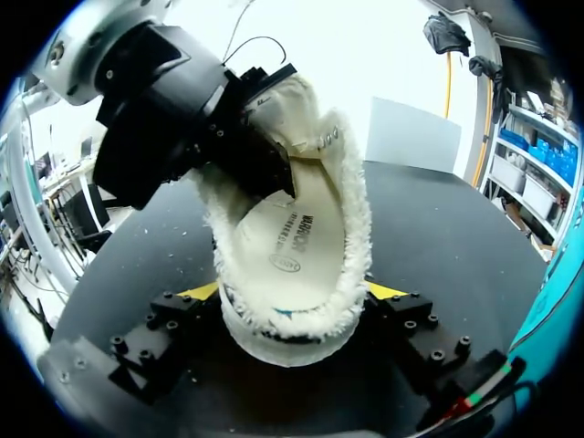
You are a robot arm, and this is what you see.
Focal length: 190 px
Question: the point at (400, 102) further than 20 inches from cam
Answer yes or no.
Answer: No.

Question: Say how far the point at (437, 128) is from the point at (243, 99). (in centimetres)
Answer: roughly 45.1 centimetres

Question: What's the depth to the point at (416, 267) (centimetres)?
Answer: The depth is 13.1 centimetres.

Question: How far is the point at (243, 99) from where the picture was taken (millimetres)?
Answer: Roughly 98 millimetres.

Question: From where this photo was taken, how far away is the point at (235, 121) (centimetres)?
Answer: Roughly 10.8 centimetres.

